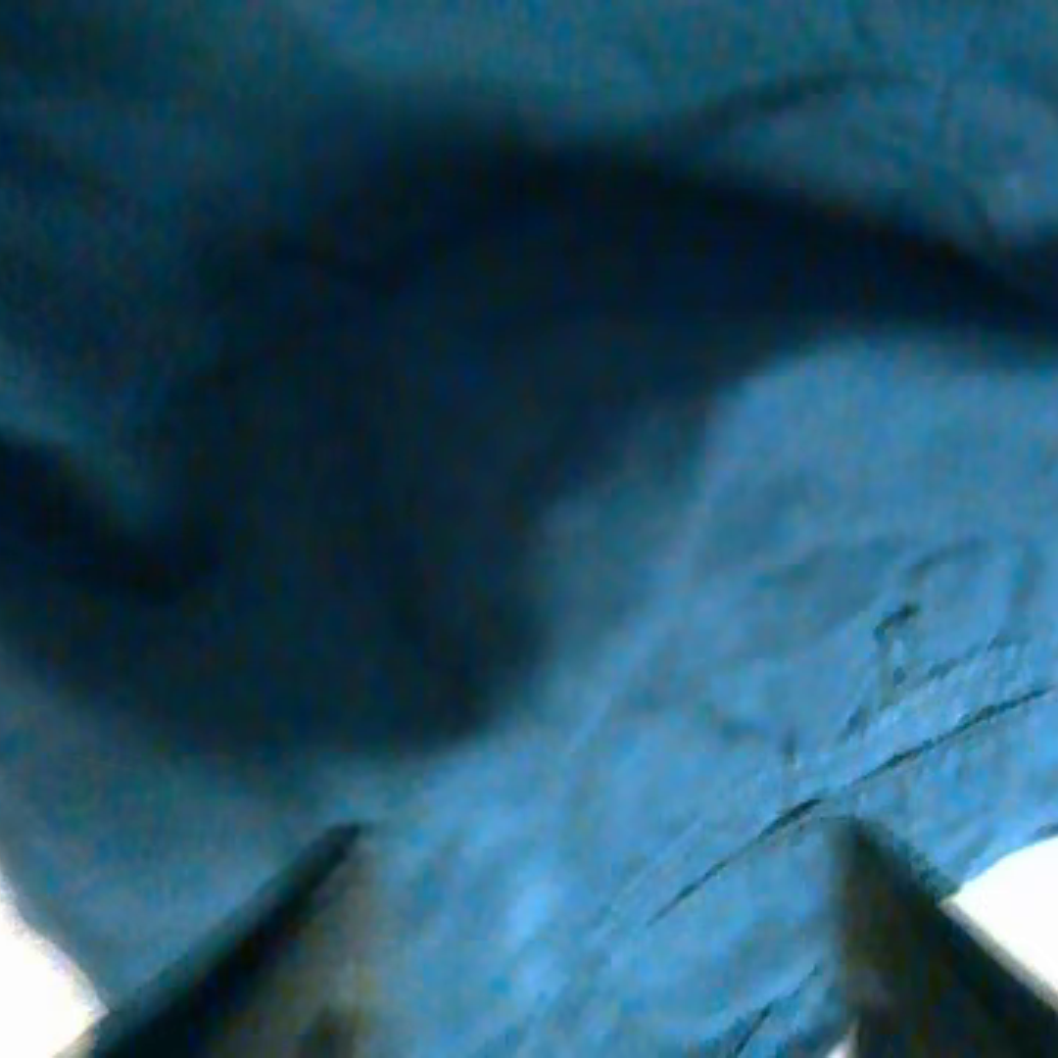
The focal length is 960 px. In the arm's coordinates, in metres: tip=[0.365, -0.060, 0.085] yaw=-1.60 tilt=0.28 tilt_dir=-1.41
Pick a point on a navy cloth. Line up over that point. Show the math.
Navy cloth: pixel (589, 439)
Spot straight below the gripper: (477, 534)
Error right in the picture ≈ 0.021 m
Error up in the picture ≈ 0.016 m
Picture right, in the arm's axes = (cos(yaw), sin(yaw)) = (cos(-1.60), sin(-1.60)) = (-0.029, -1.000)
Picture up, in the arm's axes = (-sin(yaw), cos(yaw)) = (1.000, -0.029)
Move = error right × picture right + error up × picture up = 0.021 × (-0.029, -1.000) + 0.016 × (1.000, -0.029) = (0.015, -0.021) m
Target = tip + move = (0.365, -0.060) + (0.015, -0.021) = (0.380, -0.081) m
Distance to move = √(0.015² + (-0.021)²) = 0.026 m
Lined up to begin with (within 0.02 m)? 0.026 ≥ 0.02, so no
